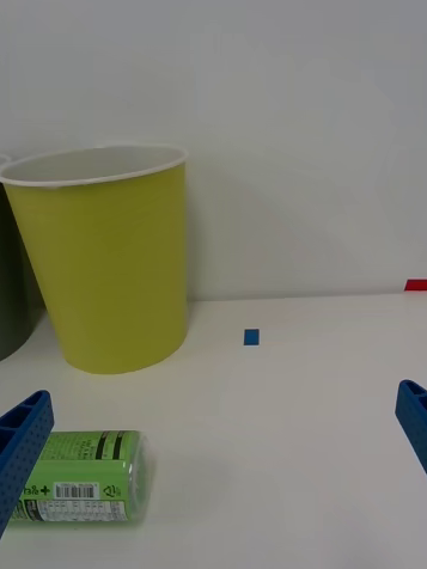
[request] Is the spot at (144, 485) more in the foreground than the spot at (340, 36)?
[reply] yes
[request] Is the spot at (43, 195) more in the foreground than the spot at (421, 269)?
[reply] yes
[request] Is the spot at (269, 502) more in the foreground than the spot at (211, 244)?
[reply] yes
